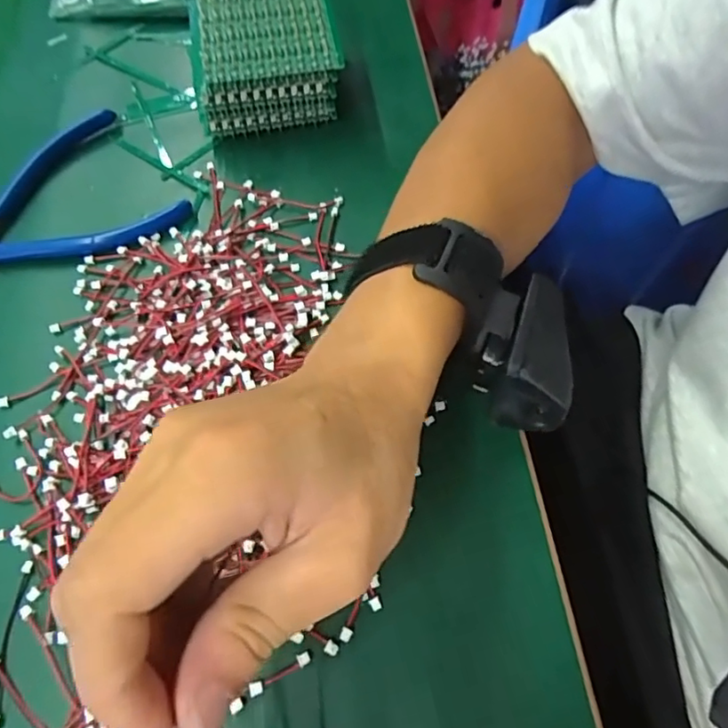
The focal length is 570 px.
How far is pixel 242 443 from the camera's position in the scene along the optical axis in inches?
5.67

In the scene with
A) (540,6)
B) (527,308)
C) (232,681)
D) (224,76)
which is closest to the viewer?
(232,681)

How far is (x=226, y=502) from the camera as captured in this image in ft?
0.458

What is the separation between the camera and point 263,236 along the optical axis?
31.5cm

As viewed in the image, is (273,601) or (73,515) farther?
(73,515)

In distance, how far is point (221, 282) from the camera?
0.297 m

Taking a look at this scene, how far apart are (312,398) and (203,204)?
0.213 m

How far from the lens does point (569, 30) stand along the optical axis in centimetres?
26.8

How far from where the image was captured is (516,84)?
28.3 cm

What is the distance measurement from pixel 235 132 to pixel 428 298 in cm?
21.1

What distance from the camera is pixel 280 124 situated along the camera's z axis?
345mm

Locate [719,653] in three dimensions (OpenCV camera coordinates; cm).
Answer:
(19.2, 15.5, 32.6)

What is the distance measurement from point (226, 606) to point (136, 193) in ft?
0.898

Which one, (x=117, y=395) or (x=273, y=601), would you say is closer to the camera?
(x=273, y=601)

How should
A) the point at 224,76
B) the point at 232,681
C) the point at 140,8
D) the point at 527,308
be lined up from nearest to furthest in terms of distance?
the point at 232,681, the point at 527,308, the point at 224,76, the point at 140,8

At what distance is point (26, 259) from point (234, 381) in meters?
0.154

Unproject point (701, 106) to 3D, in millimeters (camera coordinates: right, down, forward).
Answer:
(150, -115, 244)

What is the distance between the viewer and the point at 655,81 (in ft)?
0.811

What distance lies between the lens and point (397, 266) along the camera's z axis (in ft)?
0.716

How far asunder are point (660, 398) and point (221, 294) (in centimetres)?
30.8

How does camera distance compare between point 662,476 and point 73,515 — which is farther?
point 662,476

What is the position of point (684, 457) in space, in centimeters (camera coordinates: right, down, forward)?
(19.5, 5.5, 35.6)

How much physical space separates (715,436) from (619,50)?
231 mm
